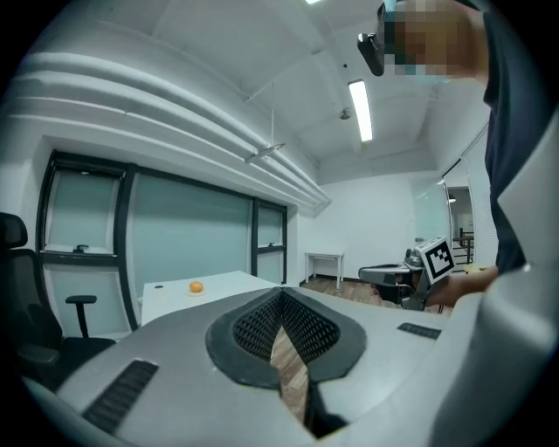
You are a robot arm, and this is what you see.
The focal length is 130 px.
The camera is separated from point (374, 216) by 2.68 m.
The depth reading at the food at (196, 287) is 0.75 m.
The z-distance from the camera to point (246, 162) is 1.44 m.
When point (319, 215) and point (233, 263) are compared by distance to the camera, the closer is point (233, 263).
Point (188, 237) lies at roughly 1.36 m from the camera.
